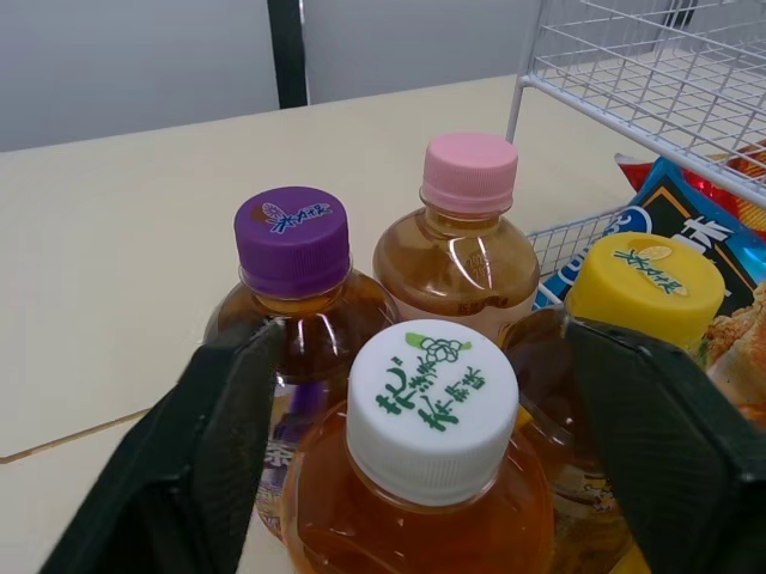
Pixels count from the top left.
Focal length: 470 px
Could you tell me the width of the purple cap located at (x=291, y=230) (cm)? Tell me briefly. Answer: Measured across, the purple cap located at (x=291, y=230) comes to 2.7 cm.
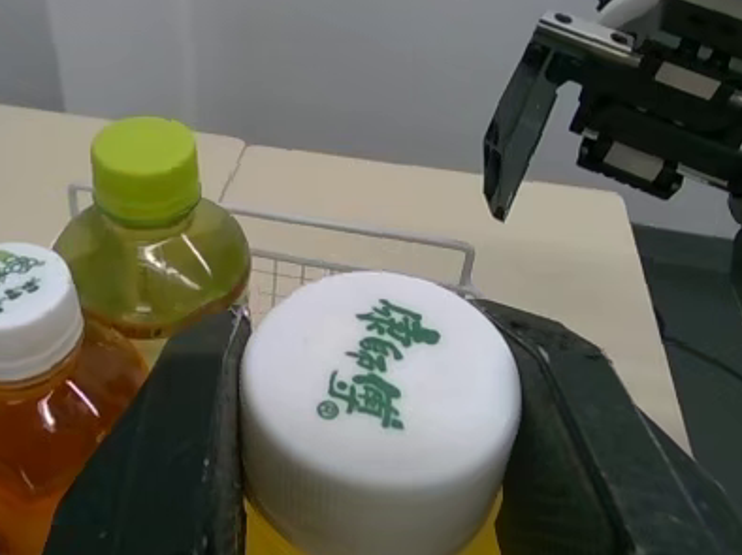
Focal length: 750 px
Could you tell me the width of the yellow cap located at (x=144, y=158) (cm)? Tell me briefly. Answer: Measured across, the yellow cap located at (x=144, y=158) comes to 2.9 cm.
